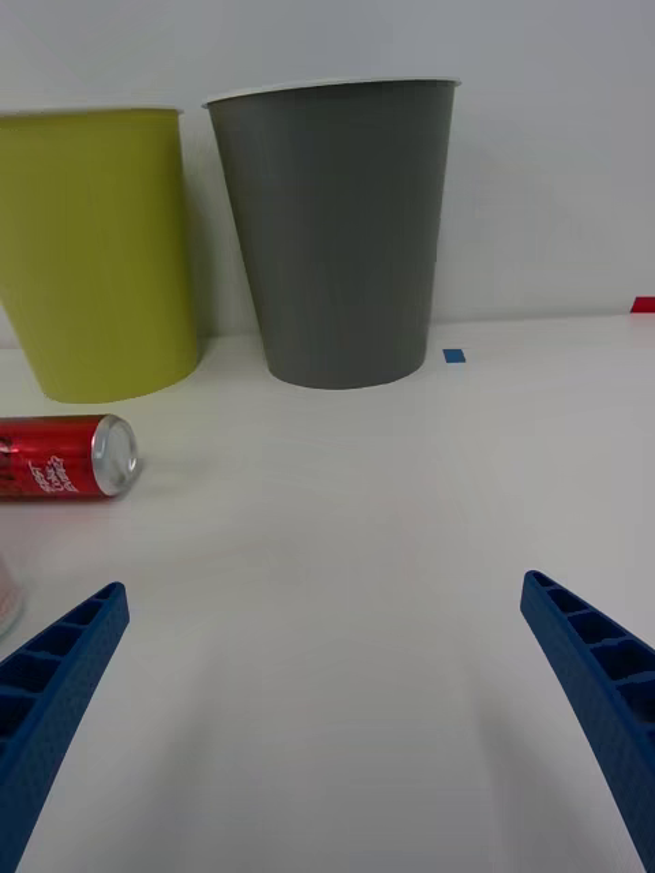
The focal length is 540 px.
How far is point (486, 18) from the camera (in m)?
0.468
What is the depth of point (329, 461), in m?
0.373
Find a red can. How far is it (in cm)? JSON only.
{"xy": [67, 457], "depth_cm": 32.4}
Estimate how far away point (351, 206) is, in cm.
39.4
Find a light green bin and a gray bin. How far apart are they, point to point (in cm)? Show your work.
Light green bin: at (96, 244), depth ≈ 41.8 cm
Gray bin: at (340, 233), depth ≈ 40.4 cm
Offset in the image plane ≈ 19.2 cm
Depth offset = 41.8 - 40.4 = 1.4 cm
Total distance = √(offset in the image plane² + depth offset²) = √(19.2² + 1.4²) = 19.3 cm
